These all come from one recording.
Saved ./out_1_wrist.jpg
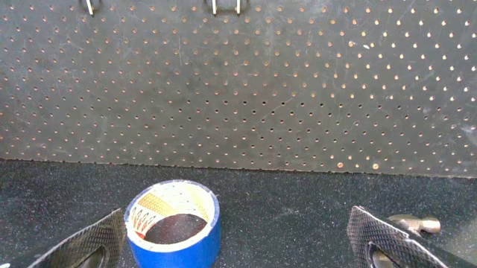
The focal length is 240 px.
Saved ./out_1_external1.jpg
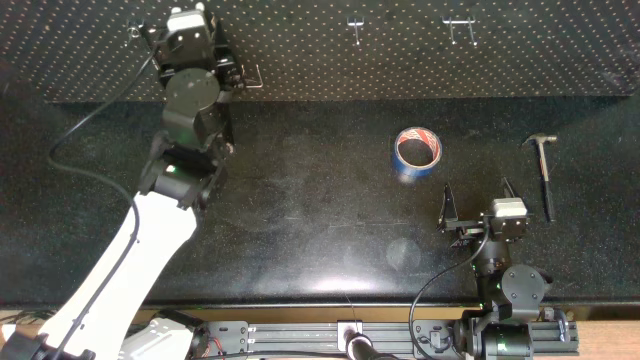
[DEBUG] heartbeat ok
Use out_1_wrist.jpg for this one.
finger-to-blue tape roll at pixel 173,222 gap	20.4 cm
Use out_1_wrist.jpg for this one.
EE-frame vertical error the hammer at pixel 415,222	down: 13.9 cm
